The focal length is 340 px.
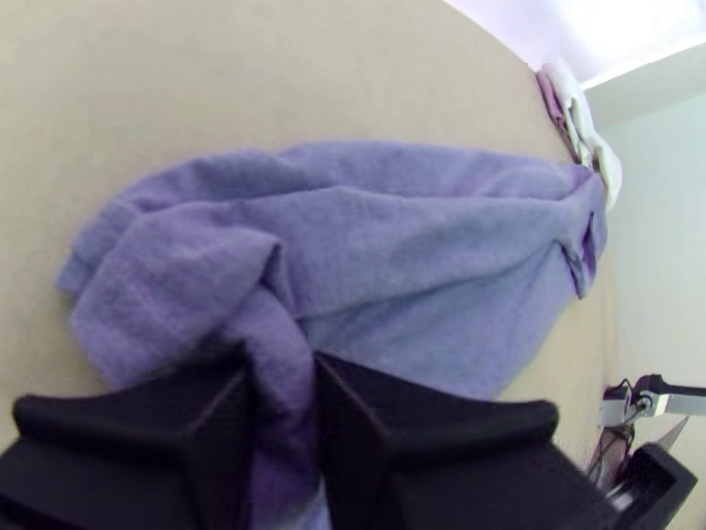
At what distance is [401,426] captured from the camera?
0.152 feet

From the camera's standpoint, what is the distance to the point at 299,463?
0.308ft

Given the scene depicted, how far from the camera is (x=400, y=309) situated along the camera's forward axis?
15.1 centimetres

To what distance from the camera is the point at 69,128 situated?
8.3cm

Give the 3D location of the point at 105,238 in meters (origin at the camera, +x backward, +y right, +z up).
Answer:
(-0.080, -0.072, 0.008)

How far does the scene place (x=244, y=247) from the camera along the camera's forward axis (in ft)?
0.289

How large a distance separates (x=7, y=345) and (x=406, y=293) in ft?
0.516

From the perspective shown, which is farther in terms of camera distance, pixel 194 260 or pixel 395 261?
pixel 395 261

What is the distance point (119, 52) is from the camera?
0.096 metres

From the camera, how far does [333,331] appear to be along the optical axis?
12.7 centimetres

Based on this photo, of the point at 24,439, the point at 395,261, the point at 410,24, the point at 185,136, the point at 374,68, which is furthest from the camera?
the point at 410,24

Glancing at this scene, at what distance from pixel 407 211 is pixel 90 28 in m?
0.167

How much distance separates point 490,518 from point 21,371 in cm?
12.5

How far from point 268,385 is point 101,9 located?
18.0 centimetres

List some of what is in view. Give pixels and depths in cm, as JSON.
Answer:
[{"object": "t-shirt", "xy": [387, 235], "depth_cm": 13.6}]

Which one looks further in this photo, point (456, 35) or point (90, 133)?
point (456, 35)

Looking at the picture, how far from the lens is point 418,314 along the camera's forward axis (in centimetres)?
15.8

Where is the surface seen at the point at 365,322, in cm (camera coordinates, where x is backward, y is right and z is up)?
(-13.8, 0.5, -2.3)
